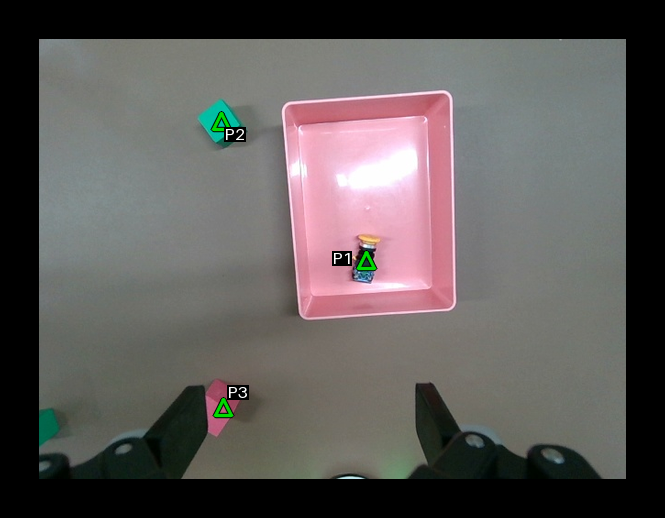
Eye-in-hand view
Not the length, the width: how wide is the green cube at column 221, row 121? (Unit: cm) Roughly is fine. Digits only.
5
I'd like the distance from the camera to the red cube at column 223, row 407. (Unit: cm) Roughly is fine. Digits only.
63
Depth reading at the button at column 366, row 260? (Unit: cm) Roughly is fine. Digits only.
60
